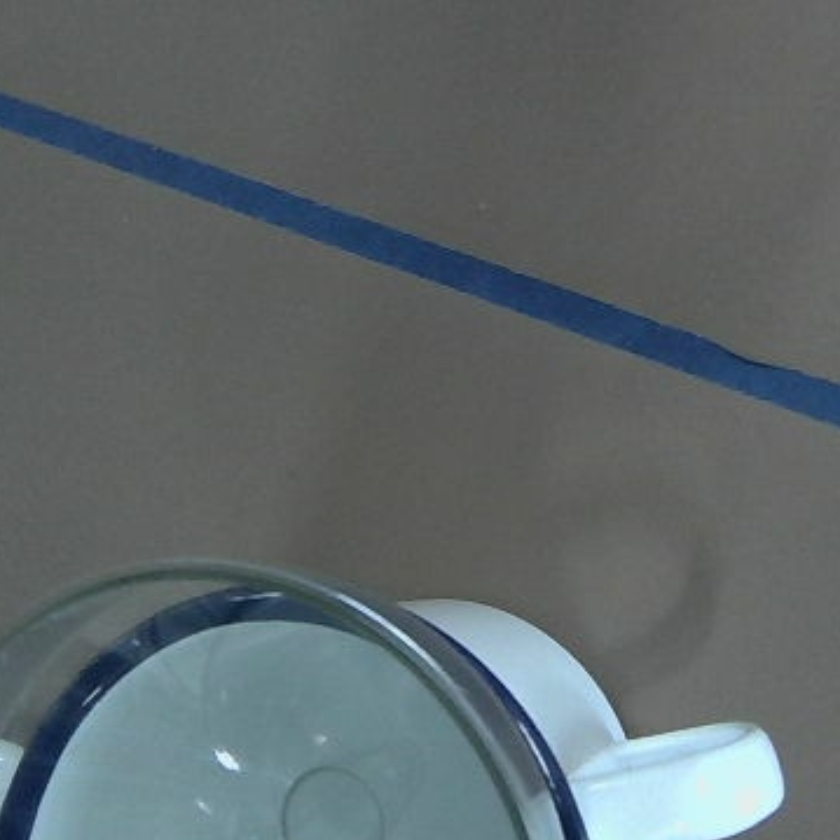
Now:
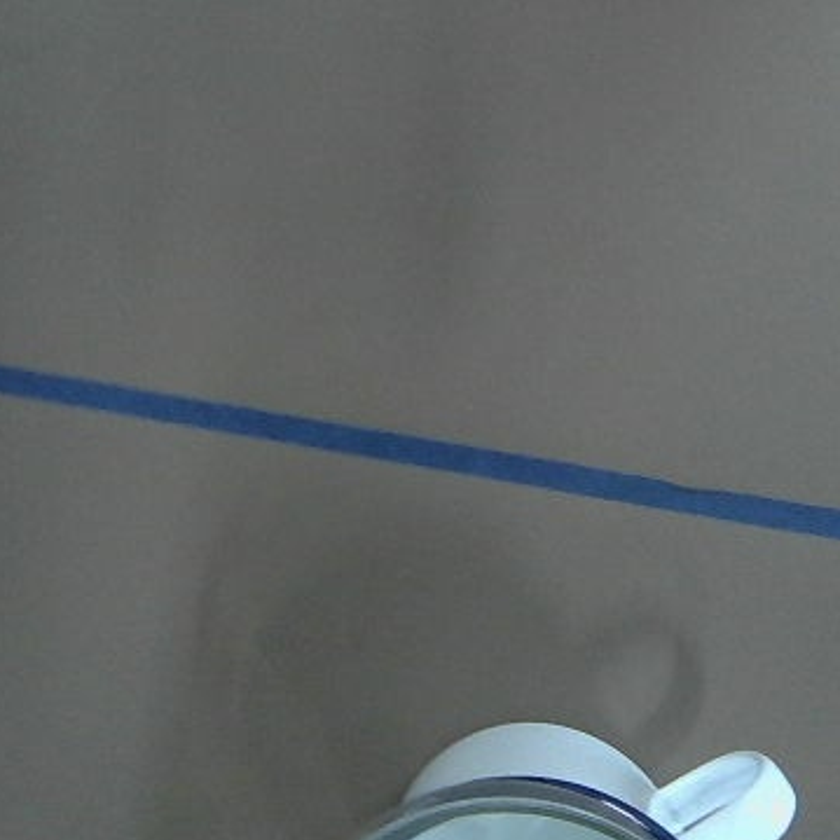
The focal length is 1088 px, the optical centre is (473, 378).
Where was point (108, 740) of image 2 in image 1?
[1, 532]
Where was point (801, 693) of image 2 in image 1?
out of view
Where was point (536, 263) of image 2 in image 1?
[603, 29]
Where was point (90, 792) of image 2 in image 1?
out of view
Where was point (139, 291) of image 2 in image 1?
[119, 8]
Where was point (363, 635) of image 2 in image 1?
[301, 468]
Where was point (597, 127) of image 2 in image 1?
out of view
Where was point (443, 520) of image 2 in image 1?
[421, 345]
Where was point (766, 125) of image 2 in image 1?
out of view
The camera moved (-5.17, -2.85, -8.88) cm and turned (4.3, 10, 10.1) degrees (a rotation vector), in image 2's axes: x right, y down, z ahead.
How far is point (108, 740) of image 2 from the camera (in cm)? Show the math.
Match in image 1: (1, 532)
Lens distortion: small
Corrected for the turn = (1, 532) rotated by (-4.3, -10, -10.1) degrees = (-208, 744)
Disparity in x = -208 - 108 = -316 px
Pixels from centre = -208 - 473 = -681 px
Depth = (focal length * move right - pixels from centre * move ahead) / disparity = (1088 * (-5.17) - (-681) * (-8.88)) / (-316) = (-5624.96 - 6047.28) / (-316) = -11672.24 / (-316) = 36.9 cm
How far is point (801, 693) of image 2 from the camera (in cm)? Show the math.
Match in image 1: out of view, so can't triangulate
Depth ~ 35.2 cm
